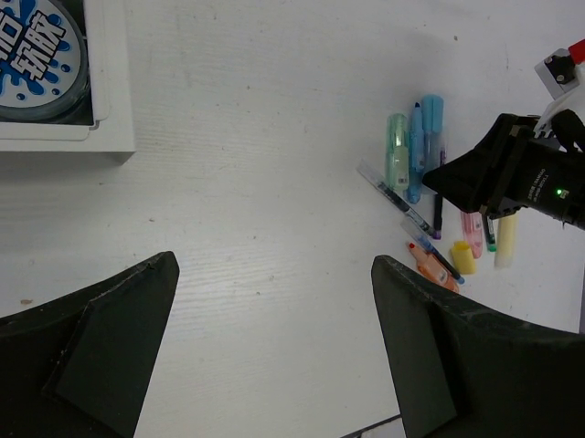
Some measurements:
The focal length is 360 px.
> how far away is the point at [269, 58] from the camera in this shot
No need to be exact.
about 33 cm
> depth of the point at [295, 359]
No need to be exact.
about 38 cm
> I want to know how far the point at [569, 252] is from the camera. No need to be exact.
about 63 cm
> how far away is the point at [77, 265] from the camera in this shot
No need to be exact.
about 28 cm
